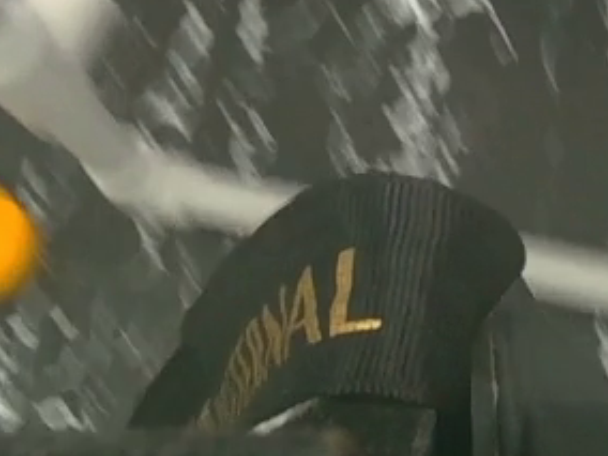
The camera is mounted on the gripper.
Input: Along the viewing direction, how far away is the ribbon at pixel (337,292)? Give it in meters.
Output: 0.121 m
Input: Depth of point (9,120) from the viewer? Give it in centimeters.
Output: 57.0 cm
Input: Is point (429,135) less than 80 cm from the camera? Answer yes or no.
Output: yes
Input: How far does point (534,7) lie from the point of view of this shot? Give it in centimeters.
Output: 55.0 cm
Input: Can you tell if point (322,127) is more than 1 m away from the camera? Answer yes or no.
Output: no
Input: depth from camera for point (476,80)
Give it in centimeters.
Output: 54.2 cm
